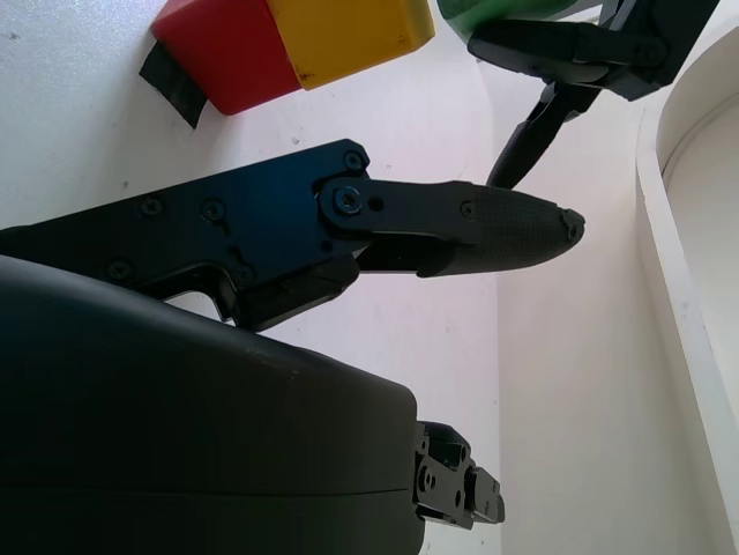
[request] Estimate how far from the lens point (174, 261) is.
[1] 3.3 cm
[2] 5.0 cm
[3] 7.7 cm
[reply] 3
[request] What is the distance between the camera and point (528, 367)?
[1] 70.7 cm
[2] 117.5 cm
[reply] 1
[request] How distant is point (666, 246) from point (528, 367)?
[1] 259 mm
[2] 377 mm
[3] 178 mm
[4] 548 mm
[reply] 1
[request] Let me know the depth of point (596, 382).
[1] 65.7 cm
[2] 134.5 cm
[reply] 1
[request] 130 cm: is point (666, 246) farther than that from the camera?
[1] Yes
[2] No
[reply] 2
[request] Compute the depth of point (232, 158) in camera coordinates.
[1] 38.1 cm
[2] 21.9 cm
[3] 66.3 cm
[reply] 2
